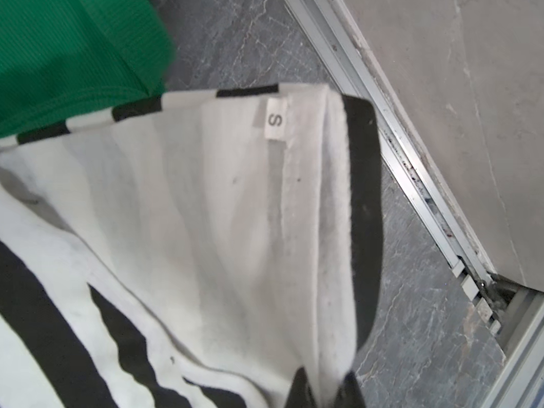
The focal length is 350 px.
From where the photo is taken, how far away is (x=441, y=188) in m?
0.300

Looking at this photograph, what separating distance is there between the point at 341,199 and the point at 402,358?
0.682ft

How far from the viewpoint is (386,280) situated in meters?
0.238

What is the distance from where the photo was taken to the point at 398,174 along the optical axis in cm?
24.2

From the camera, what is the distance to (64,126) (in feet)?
0.476

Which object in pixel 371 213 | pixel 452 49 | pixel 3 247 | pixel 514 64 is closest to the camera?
pixel 371 213

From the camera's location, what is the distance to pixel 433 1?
0.659 feet

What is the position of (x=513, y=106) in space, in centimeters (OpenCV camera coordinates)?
(16.1, -6.1, 20.2)

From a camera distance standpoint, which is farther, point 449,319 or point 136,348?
point 449,319

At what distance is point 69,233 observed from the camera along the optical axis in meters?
0.159

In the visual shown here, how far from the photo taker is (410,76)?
0.838ft

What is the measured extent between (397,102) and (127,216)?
22.2 cm

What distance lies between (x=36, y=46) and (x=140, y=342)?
0.124 meters

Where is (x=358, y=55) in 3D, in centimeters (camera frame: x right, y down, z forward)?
(6.4, -10.1, 24.0)

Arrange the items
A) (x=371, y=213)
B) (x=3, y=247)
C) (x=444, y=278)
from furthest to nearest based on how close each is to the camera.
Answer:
(x=444, y=278)
(x=3, y=247)
(x=371, y=213)

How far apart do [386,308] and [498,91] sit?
6.31 inches

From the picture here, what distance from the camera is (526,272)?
12.03 inches

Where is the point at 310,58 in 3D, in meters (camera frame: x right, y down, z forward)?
(0.025, -0.085, 0.210)

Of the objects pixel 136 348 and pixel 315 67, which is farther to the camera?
pixel 315 67

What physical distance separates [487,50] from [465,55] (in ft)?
0.054

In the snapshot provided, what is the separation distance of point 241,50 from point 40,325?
152 millimetres

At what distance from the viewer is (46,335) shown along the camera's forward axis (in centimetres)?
16.4

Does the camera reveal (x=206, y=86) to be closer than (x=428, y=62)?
Yes
